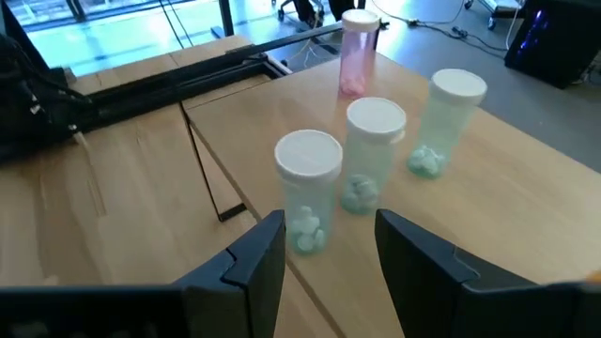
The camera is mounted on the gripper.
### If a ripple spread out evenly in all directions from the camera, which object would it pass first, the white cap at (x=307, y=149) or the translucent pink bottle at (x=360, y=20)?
the white cap

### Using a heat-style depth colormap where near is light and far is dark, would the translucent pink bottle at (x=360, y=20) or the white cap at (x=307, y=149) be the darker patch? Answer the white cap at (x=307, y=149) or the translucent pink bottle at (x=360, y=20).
the translucent pink bottle

